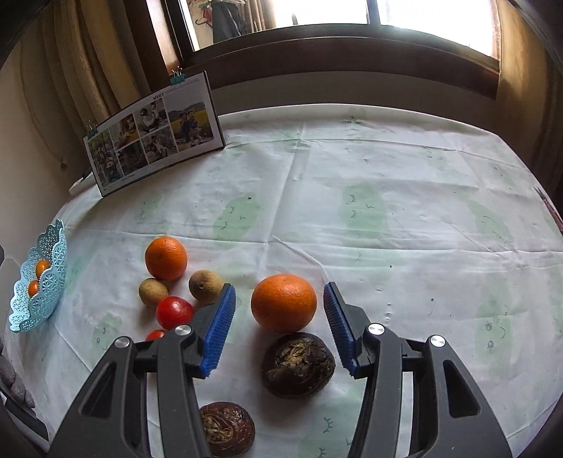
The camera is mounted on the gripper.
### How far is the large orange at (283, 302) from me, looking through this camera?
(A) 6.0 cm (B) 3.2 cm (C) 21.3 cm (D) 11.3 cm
D

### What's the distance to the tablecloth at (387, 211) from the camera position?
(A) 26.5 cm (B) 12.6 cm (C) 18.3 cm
C

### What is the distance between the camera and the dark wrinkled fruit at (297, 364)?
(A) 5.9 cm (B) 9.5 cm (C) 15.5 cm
B

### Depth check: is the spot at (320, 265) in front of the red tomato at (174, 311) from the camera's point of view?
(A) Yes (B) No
B

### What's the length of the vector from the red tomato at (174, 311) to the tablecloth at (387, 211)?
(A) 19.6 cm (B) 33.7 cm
A

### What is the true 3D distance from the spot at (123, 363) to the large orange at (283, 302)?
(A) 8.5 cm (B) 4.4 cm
A

